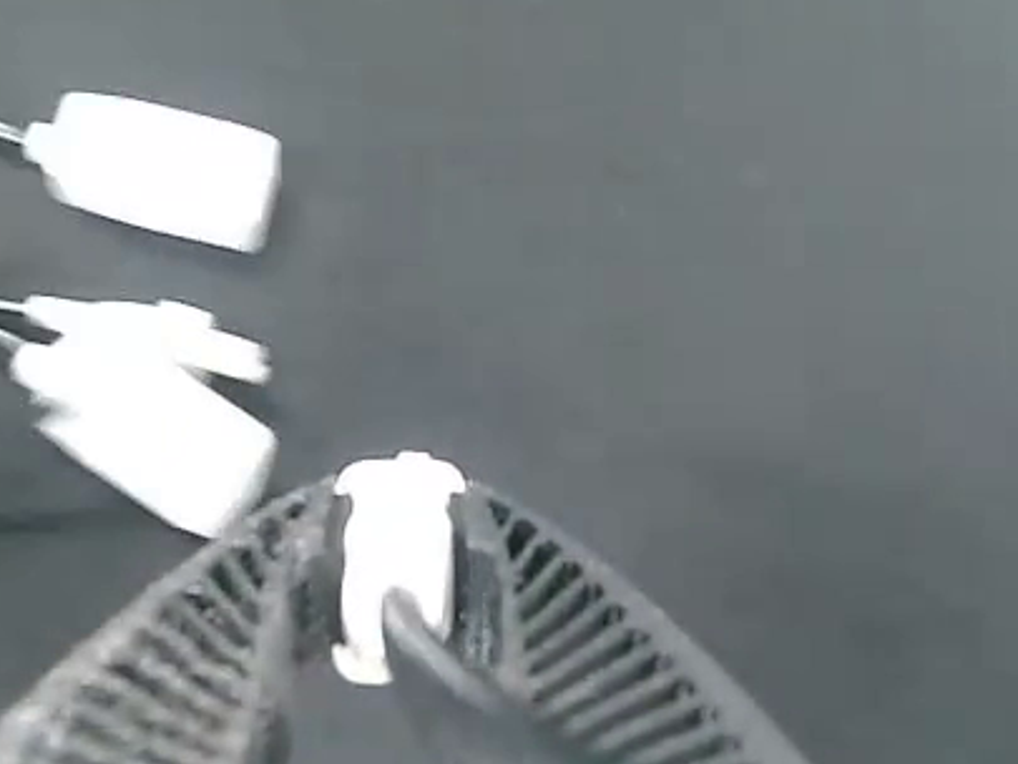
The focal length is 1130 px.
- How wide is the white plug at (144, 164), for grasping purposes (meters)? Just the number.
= 0.032
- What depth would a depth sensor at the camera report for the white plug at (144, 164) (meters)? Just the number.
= 0.301
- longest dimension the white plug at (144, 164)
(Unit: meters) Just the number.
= 0.068
